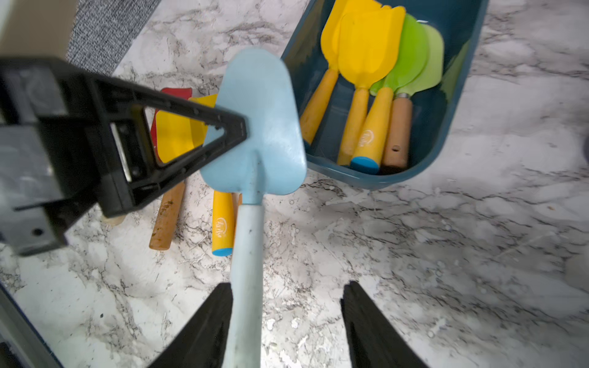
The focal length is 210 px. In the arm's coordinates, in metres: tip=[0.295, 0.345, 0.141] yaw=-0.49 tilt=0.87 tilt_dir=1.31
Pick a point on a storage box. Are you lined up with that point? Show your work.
Storage box: pixel (414, 172)
Going straight down, the gripper lands at: (319, 280)
Offset right in the image ≈ 0.083 m
Offset up in the image ≈ 0.074 m
Image right, in the arm's axes = (cos(yaw), sin(yaw)) = (cos(-0.49), sin(-0.49)) = (0.882, -0.471)
Image up, in the arm's axes = (-sin(yaw), cos(yaw)) = (0.471, 0.882)
Move = offset right * image right + offset up * image up = 0.083 * (0.882, -0.471) + 0.074 * (0.471, 0.882) = (0.108, 0.026) m
Goal = tip + move = (0.295, 0.345) + (0.108, 0.026) = (0.403, 0.371) m
Distance to move = sqrt(0.108^2 + 0.026^2) = 0.111 m
Lined up (within 0.02 m)? 0.111 >= 0.02, so no
